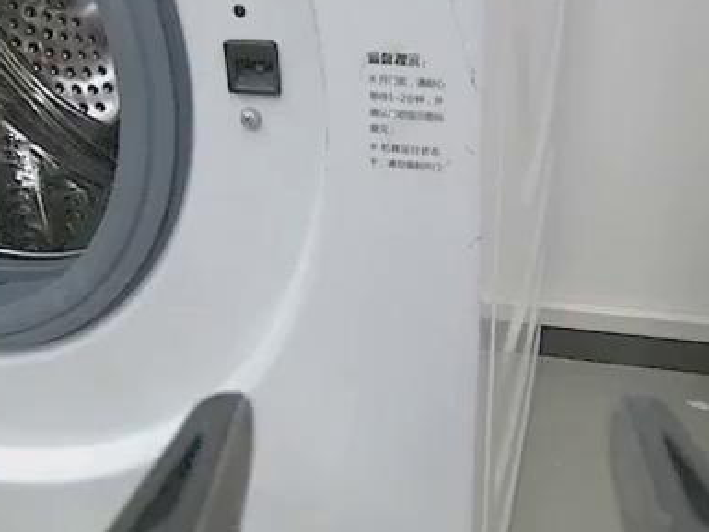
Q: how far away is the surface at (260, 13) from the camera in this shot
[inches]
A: 14.8
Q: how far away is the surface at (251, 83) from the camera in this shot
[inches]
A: 15.5
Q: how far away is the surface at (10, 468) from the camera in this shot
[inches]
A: 21.5
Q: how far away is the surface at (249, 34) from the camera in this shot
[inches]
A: 15.1
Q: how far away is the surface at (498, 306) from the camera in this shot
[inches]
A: 18.7
